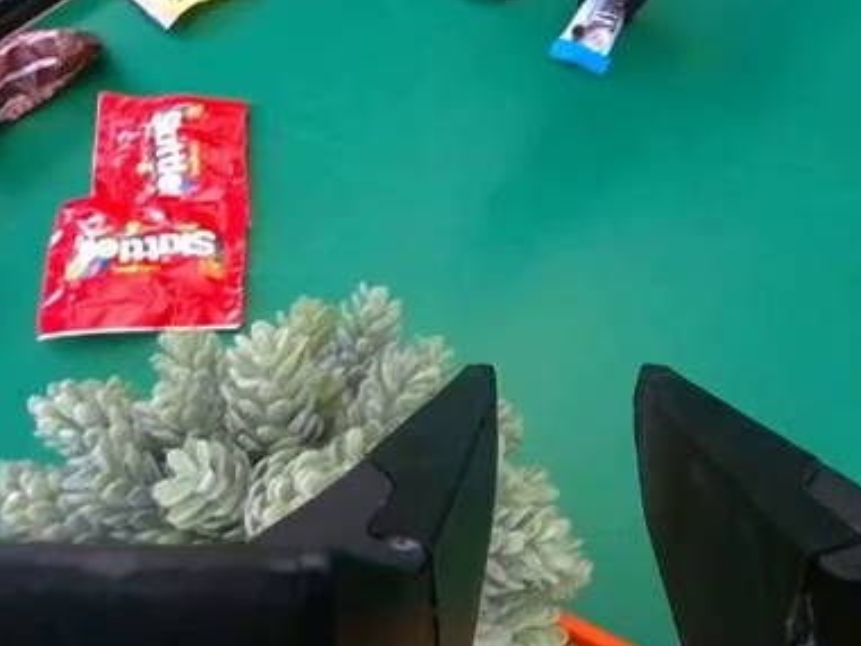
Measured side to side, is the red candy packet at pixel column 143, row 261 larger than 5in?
no
